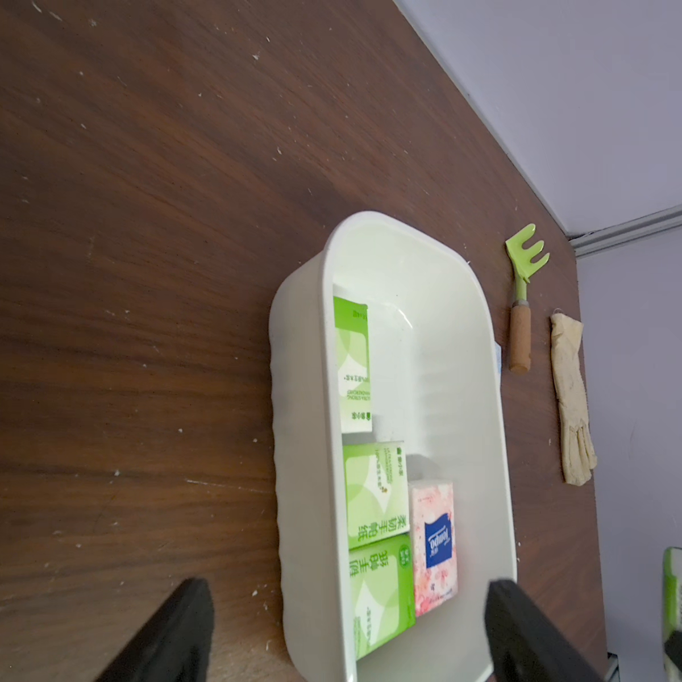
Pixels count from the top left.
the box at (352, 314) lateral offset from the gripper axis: 3 mm left
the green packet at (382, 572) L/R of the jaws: right
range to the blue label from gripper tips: 178 mm
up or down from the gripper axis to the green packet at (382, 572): down
